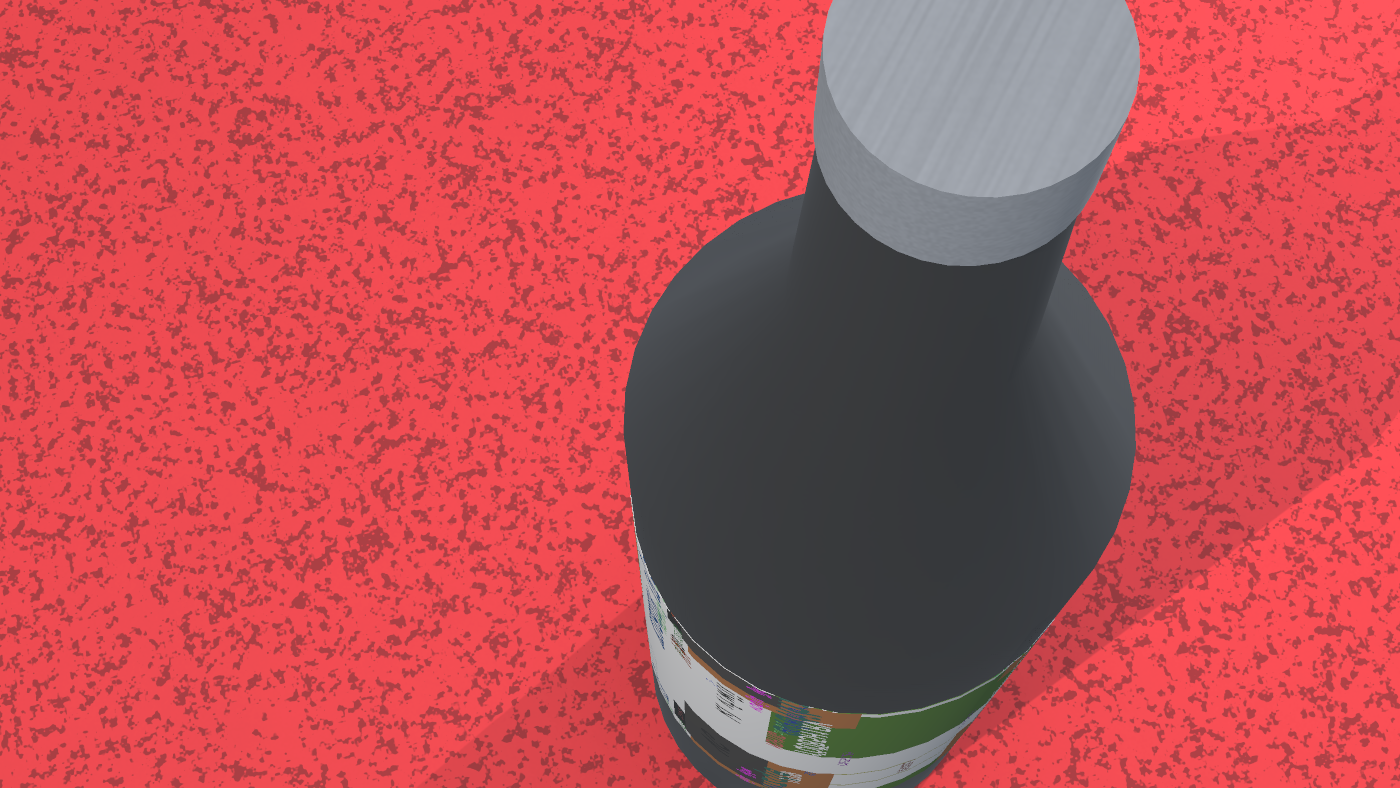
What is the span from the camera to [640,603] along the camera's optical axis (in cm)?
48.2

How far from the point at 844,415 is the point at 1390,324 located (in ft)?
0.973

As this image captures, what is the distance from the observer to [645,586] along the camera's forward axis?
35.5 cm

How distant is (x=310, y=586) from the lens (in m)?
0.483

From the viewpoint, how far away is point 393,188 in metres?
0.516

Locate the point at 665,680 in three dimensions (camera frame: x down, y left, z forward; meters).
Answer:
(0.058, 0.007, 0.408)

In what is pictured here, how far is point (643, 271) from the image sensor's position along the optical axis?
20.02 inches

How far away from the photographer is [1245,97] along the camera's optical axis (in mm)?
524

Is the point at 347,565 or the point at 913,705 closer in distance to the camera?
the point at 913,705

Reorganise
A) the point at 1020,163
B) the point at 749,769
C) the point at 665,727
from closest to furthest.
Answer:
the point at 1020,163 → the point at 749,769 → the point at 665,727

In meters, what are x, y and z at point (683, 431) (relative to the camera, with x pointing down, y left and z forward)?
(0.005, 0.002, 0.281)

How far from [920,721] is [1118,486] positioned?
0.217ft

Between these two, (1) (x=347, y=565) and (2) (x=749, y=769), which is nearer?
(2) (x=749, y=769)

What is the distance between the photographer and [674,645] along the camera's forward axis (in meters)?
0.352

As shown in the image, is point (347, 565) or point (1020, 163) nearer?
point (1020, 163)

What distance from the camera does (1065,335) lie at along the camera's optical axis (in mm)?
263

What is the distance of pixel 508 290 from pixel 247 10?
10.6 cm

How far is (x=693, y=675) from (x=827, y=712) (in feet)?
0.126

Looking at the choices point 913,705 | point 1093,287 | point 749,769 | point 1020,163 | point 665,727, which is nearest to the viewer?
point 1020,163

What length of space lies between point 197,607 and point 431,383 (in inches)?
3.04

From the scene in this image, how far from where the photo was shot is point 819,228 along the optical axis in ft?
0.720

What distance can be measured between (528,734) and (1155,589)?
5.99 inches

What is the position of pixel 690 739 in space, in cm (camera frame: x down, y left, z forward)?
(7.4, 0.2, 43.5)
